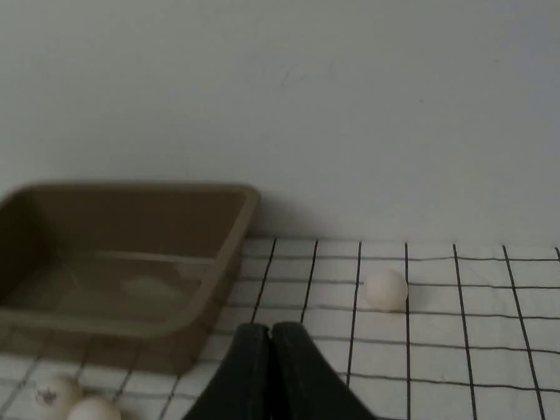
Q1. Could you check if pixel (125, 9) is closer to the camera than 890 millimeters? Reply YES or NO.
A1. YES

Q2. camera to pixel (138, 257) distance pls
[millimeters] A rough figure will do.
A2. 634 millimeters

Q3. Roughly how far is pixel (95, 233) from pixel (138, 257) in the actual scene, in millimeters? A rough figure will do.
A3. 61 millimeters

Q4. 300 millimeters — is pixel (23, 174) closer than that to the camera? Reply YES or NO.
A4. NO

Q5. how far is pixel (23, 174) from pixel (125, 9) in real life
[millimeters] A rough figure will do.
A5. 267 millimeters

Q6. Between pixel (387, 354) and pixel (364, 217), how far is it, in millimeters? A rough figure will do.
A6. 171 millimeters

